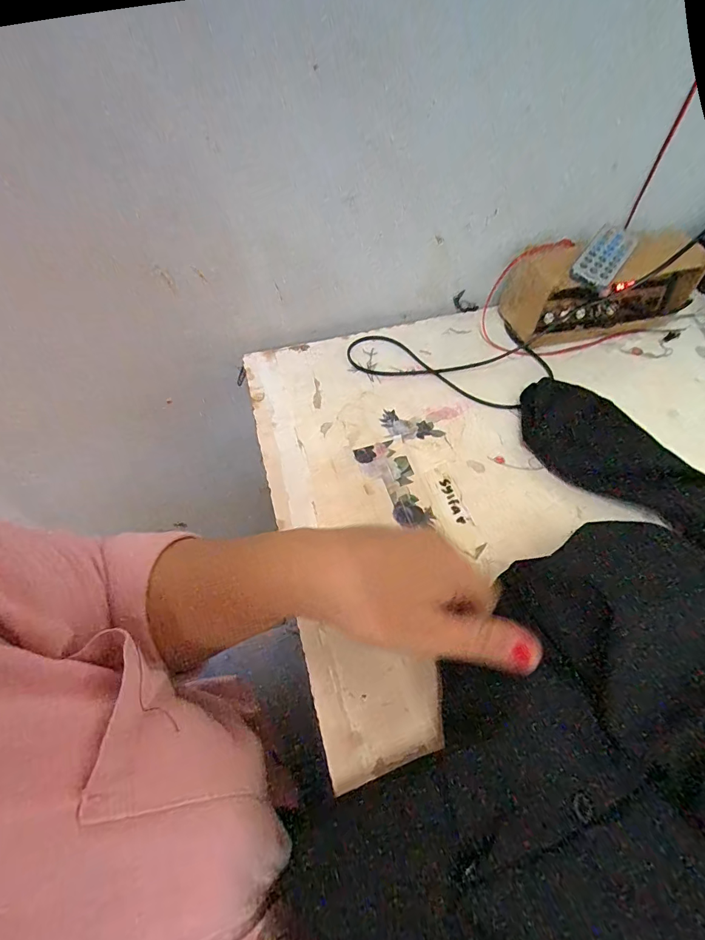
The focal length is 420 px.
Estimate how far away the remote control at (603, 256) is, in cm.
42.1
